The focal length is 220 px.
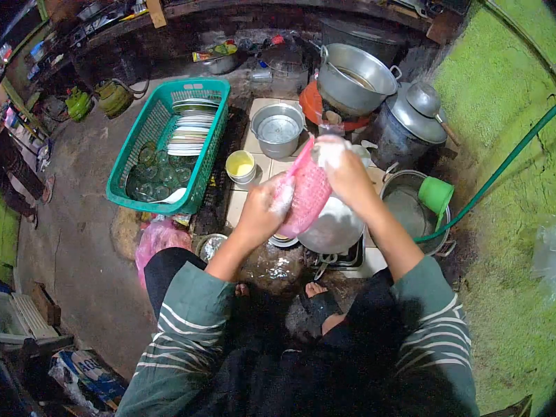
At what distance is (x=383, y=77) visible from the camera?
66.2 cm

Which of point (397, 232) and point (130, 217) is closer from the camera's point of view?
point (397, 232)

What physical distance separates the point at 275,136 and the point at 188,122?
0.388 meters

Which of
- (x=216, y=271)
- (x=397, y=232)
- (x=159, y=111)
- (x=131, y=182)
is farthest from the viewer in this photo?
(x=159, y=111)

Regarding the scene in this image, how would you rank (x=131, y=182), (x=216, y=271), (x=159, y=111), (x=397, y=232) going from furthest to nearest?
(x=159, y=111) > (x=131, y=182) > (x=216, y=271) > (x=397, y=232)

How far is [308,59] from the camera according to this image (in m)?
1.077

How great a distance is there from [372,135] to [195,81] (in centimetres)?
86.5

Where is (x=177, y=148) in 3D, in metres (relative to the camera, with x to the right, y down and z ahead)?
(-0.402, -0.236, 0.767)

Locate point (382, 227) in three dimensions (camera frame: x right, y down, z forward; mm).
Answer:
(147, 27, 277)

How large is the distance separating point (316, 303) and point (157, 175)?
2.511 ft

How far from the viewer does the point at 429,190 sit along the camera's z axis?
670 millimetres

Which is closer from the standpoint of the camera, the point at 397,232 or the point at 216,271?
the point at 397,232

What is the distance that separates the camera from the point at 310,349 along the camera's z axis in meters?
0.662

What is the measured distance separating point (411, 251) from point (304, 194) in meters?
0.185

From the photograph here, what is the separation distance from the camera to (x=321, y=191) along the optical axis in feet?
1.081

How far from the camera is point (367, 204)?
0.288 m

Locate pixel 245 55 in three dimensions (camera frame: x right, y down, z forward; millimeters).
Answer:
(-221, -996, 1125)

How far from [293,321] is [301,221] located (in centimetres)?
52.5

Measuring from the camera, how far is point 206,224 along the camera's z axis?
0.873 m

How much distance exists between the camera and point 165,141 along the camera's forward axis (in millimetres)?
801

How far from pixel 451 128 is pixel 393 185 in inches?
15.63

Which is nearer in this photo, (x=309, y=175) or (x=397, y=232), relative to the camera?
(x=397, y=232)

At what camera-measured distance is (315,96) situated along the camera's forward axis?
866 millimetres
